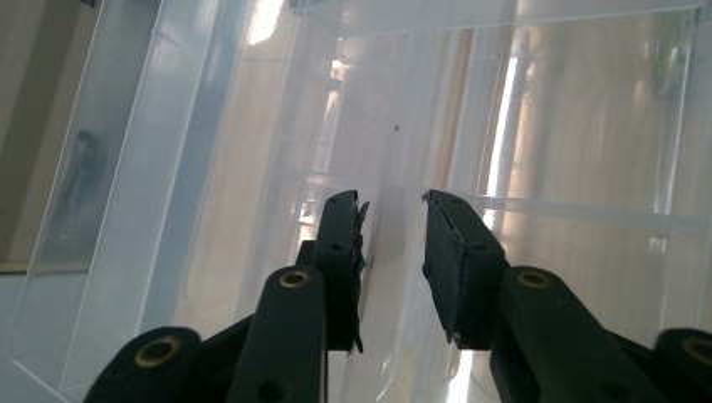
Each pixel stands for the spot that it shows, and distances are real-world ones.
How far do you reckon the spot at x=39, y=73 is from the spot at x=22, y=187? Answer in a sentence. The Euclidean distance from the spot at x=39, y=73 to the spot at x=22, y=187 measures 318 mm.
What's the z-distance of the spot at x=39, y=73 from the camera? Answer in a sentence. The range from the camera to the spot at x=39, y=73 is 993 mm.
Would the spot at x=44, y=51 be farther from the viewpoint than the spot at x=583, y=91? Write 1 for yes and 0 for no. 1
